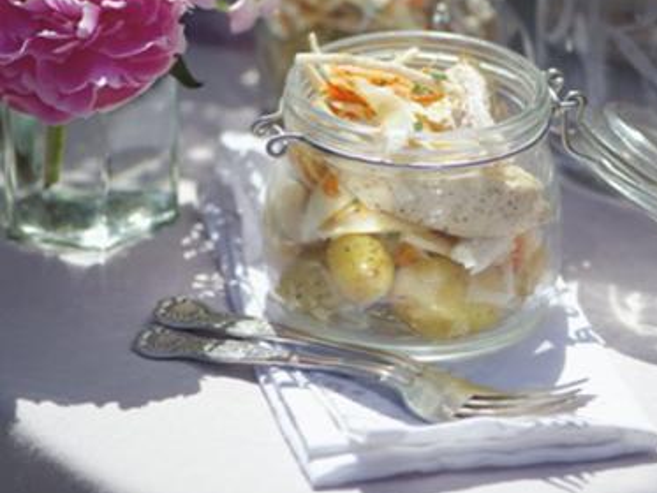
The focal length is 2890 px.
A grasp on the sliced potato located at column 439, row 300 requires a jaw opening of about 0.040 meters.
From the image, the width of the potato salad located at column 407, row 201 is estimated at 0.100 meters.
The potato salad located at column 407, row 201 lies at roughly 1.087 meters from the camera.
